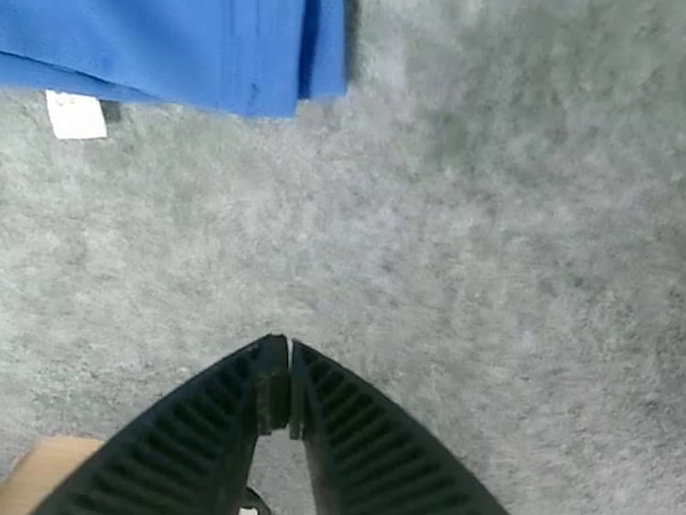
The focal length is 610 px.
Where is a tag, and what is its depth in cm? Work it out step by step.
Pixel: (75, 115)
Endpoints: (48, 114), (103, 114)
Size in the image = 103 − 48 = 55 px
Actual size ≈ 1.6 cm
Depth = focal length × actual size ÷ size in the image = 610 × 1.6 ÷ 55 = 17.7 cm
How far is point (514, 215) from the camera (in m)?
0.175
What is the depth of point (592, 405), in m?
0.209
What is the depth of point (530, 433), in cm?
21.7
